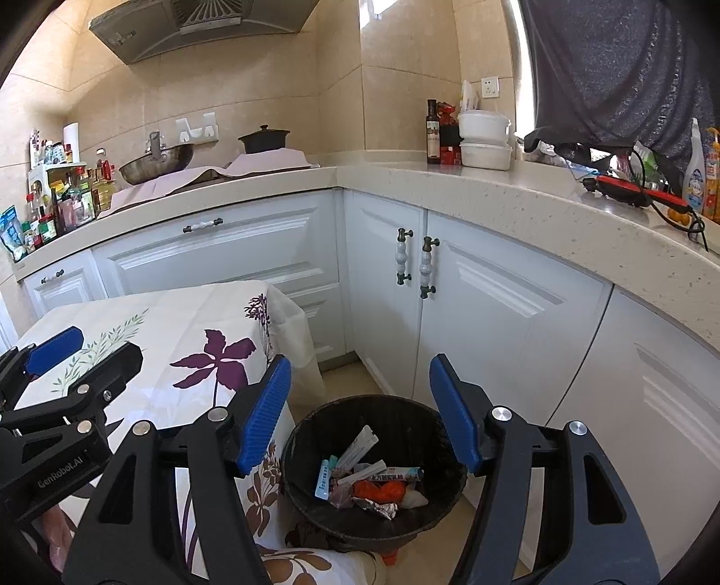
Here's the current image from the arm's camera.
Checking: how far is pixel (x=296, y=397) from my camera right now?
60.4 cm
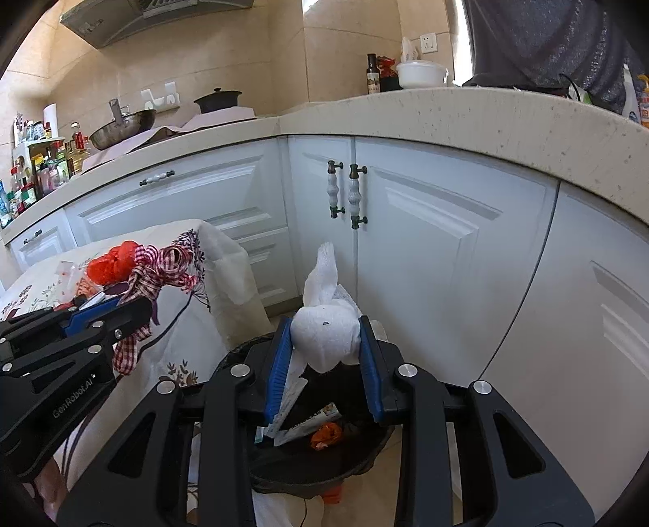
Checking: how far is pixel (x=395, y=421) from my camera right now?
6.3 cm
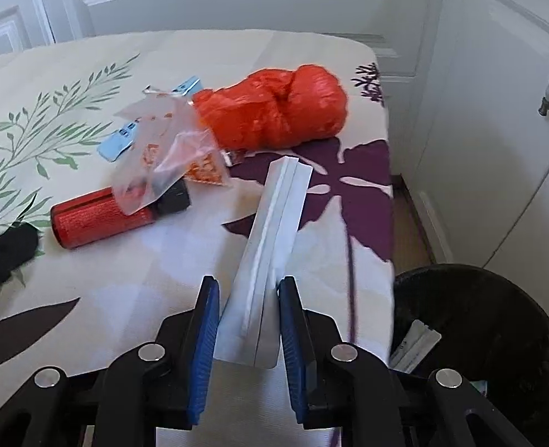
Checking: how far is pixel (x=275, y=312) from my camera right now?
12.5 cm
